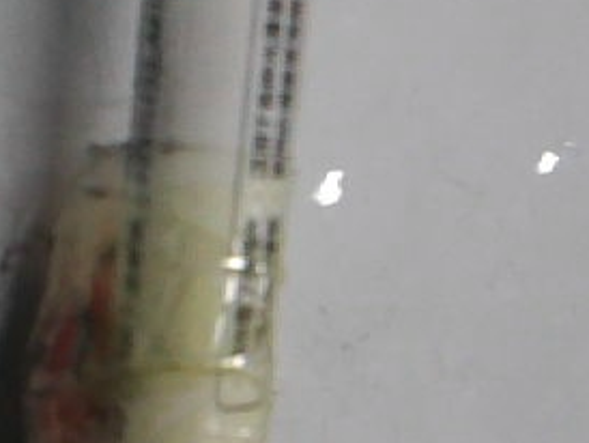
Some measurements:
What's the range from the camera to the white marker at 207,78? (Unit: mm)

78 mm

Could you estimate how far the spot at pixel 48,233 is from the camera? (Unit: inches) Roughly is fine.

4 in

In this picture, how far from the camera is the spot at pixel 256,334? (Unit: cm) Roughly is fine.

8 cm

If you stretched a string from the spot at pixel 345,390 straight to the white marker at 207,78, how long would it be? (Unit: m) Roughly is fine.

0.05 m

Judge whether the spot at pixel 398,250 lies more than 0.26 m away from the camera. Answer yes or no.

no

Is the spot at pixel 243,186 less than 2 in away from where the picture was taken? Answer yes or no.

no

